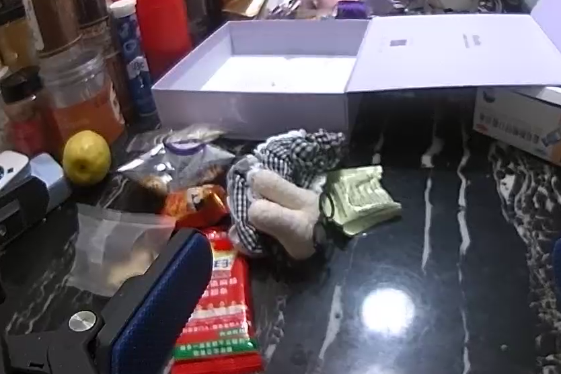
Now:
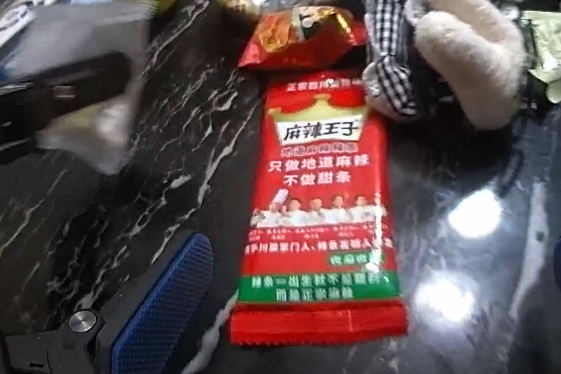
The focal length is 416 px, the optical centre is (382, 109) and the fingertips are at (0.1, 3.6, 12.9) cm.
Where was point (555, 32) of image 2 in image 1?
[356, 186]
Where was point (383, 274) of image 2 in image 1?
[247, 339]
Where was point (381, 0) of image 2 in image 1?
[236, 186]
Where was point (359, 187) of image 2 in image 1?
[232, 296]
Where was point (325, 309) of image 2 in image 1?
[220, 359]
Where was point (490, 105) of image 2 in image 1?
[299, 246]
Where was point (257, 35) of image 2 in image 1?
[168, 208]
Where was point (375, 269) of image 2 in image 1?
[243, 336]
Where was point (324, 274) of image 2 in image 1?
[217, 341]
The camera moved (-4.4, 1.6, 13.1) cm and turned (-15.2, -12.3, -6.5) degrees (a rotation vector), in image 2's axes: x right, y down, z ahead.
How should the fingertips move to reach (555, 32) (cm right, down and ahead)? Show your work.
In image 1: (356, 186)
Lens distortion: too large to triangulate
Depth ≈ 20.7 cm
Right of the camera ≈ 9.3 cm
Down from the camera ≈ -4.1 cm
Offset = (right, down, depth) - fingertips = (9.3, -4.1, 20.7) - (0.1, 3.6, 12.9) = (9.2, -7.7, 7.8) cm
Between the fingers? no
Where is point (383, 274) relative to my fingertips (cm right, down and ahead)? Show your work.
In image 1: (247, 339)
Lens distortion: too large to triangulate
Depth ≈ 12.9 cm
Right of the camera ≈ 0.0 cm
Down from the camera ≈ 5.4 cm
Offset = (right, down, depth) - fingertips = (0.0, 5.4, 12.9) - (0.1, 3.6, 12.9) = (-0.1, 1.8, 0.0) cm
Between the fingers? maybe
